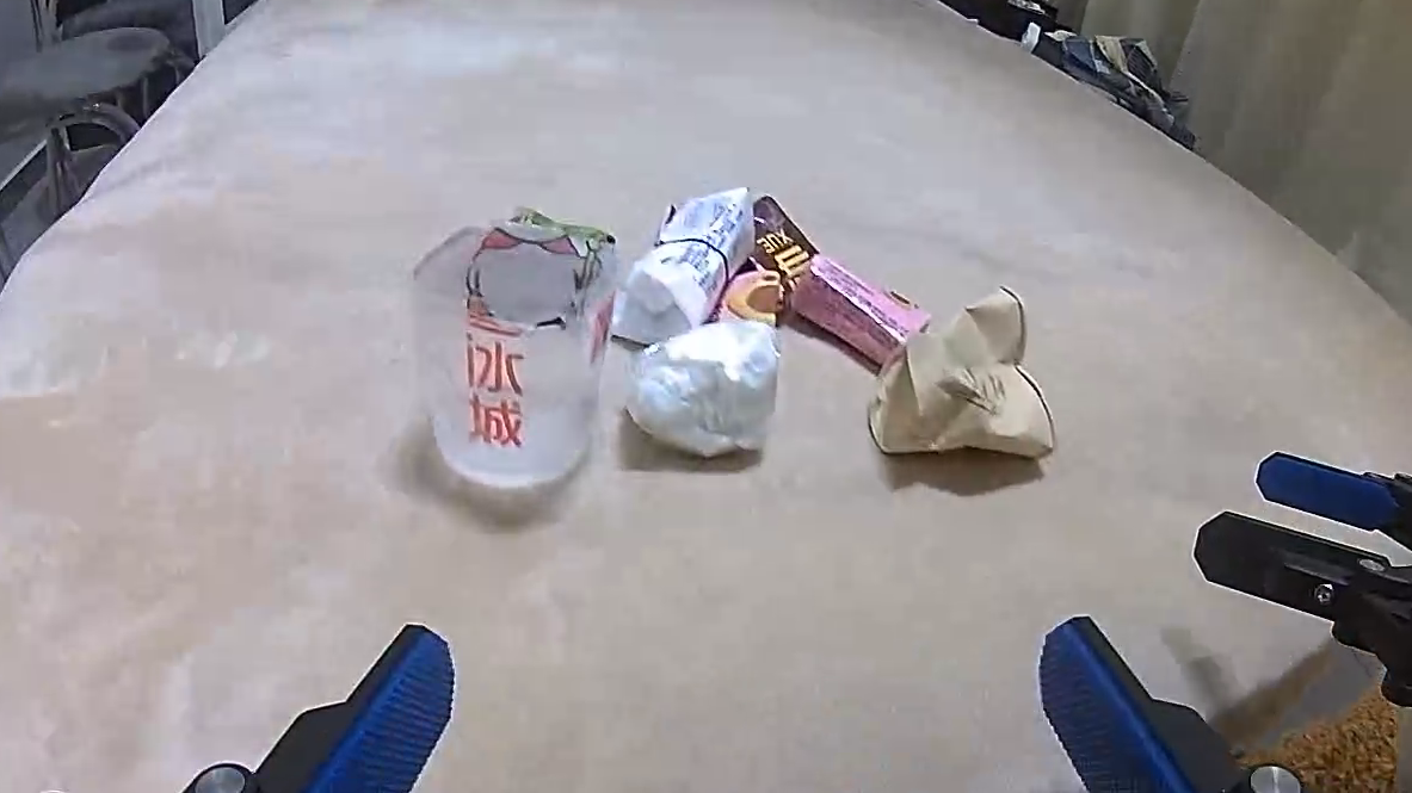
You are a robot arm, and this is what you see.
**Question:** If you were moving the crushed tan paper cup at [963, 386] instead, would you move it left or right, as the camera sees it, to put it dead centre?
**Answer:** Left.

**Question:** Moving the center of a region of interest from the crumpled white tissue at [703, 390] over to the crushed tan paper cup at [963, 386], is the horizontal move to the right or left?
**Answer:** Right.

